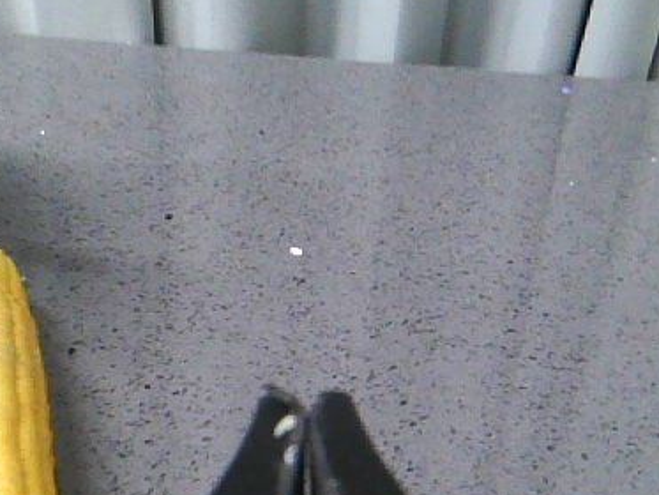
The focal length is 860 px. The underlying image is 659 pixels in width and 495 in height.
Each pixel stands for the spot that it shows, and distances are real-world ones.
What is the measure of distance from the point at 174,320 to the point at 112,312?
26mm

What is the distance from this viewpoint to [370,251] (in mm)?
402

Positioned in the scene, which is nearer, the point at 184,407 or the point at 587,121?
the point at 184,407

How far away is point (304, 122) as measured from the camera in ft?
1.69

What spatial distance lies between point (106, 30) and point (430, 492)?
16.99 inches

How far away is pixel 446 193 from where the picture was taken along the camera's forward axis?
0.45 metres

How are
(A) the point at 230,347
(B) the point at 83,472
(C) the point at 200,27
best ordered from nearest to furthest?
(B) the point at 83,472 < (A) the point at 230,347 < (C) the point at 200,27

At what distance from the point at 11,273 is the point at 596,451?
21.6cm

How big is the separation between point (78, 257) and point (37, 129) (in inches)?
5.33

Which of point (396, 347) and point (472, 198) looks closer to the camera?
point (396, 347)

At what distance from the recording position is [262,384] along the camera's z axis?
12.67 inches

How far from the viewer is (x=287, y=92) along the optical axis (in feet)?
1.81

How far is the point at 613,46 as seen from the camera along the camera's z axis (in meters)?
0.61

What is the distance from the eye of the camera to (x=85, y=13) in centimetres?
59.1

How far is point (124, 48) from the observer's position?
1.954ft

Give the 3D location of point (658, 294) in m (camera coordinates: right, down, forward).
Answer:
(0.144, 0.020, 0.387)

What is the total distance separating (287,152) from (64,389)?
0.21m

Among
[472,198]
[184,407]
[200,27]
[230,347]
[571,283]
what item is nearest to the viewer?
[184,407]

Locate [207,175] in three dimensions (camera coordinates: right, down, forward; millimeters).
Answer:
(-64, -38, 454)

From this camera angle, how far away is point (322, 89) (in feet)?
1.83

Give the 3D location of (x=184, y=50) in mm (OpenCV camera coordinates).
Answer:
(-102, -138, 600)

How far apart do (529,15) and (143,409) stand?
426 millimetres

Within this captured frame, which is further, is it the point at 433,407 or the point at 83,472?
the point at 433,407
